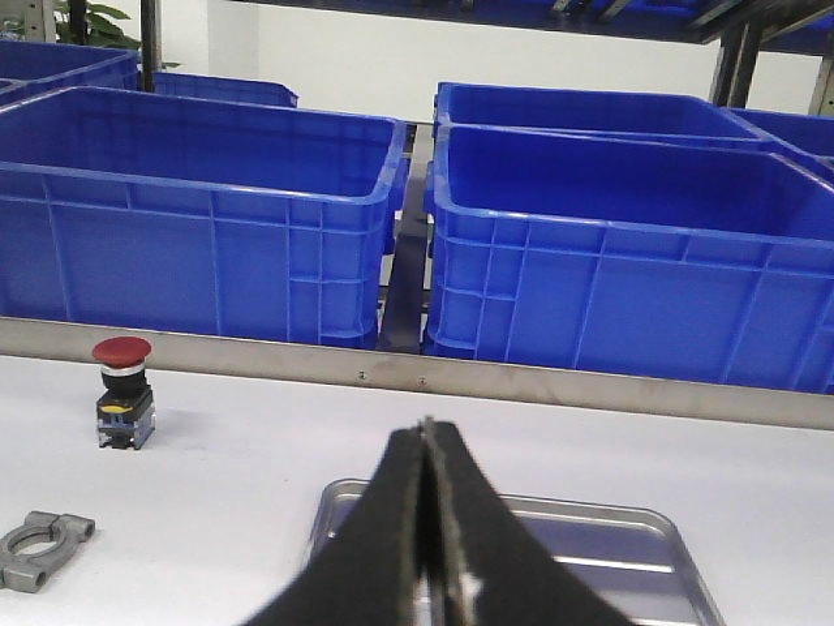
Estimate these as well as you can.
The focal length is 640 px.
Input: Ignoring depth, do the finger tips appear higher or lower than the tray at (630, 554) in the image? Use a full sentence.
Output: In the image, the finger tips appear higher than the tray at (630, 554).
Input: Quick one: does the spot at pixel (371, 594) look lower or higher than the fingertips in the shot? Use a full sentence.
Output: In the shot, the spot at pixel (371, 594) appears lower than the fingertips.
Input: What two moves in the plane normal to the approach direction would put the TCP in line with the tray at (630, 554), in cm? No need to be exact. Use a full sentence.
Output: The lateral and vertical move bringing the gripper in line with the tray at (630, 554) is 13 centimetres to the right and 22 centimetres down.
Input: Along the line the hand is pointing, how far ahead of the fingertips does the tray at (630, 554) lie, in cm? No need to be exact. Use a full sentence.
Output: Along the tool axis, the tray at (630, 554) sits beyond the tool tip by 23 centimetres.
